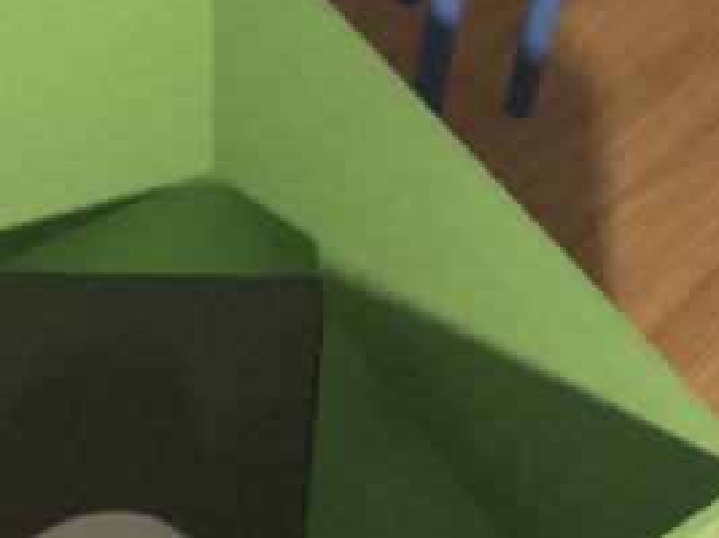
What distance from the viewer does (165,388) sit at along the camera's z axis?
24.28 inches

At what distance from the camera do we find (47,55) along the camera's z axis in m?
0.663

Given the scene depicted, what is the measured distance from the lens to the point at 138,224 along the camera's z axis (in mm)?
789

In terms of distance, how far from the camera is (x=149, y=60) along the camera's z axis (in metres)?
0.712

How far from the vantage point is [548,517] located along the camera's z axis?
2.067 ft

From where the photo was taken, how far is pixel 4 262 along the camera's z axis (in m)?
0.764

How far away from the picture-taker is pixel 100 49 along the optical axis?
2.243 ft

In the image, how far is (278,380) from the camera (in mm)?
621

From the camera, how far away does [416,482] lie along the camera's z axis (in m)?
0.700

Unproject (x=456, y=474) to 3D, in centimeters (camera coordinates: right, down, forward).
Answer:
(5.3, 11.2, 70.2)
